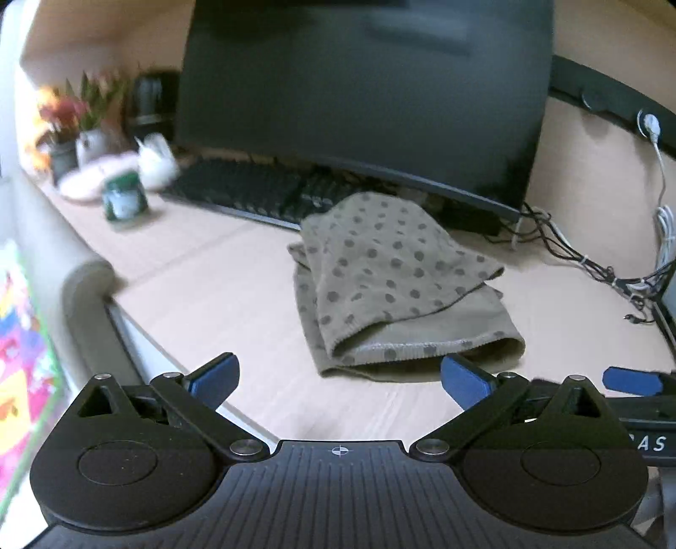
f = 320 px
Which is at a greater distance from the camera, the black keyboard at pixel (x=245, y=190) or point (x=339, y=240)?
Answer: The black keyboard at pixel (x=245, y=190)
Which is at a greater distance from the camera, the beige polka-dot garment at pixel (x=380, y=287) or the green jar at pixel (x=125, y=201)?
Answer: The green jar
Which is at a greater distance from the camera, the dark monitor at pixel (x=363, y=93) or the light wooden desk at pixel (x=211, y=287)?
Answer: The dark monitor
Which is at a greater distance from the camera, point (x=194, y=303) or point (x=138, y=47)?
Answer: Point (x=138, y=47)
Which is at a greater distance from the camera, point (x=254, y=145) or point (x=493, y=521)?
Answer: Point (x=254, y=145)
